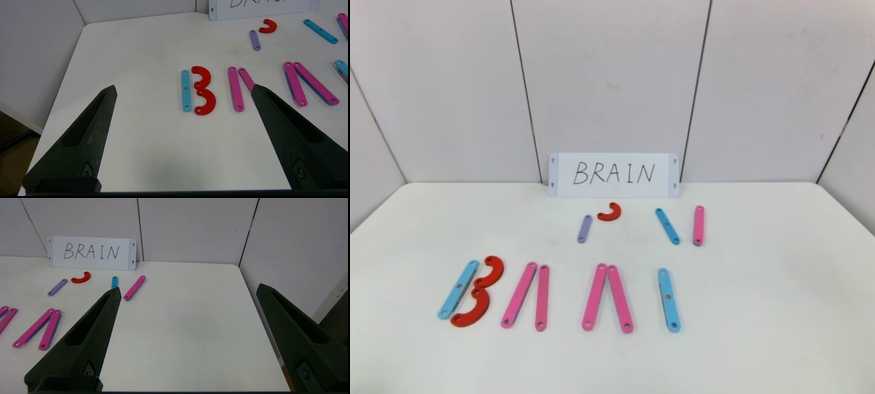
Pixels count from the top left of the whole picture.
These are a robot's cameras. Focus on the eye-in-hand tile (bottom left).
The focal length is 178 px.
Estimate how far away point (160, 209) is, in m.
0.596
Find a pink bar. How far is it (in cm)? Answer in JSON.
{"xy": [134, 287], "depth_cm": 58.0}
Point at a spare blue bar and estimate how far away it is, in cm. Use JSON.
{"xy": [114, 281], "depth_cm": 61.0}
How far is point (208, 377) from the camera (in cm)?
38.2
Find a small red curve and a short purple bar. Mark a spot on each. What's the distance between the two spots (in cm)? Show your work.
Small red curve: pixel (82, 279), depth ≈ 62.0 cm
Short purple bar: pixel (57, 287), depth ≈ 58.5 cm
Difference in the image plane ≈ 7.3 cm
Depth difference = 62.0 − 58.5 = 3.5 cm
Total distance = √(difference in the image plane² + depth difference²) = √(7.3² + 3.5²) = 8.1 cm
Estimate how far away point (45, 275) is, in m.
0.644
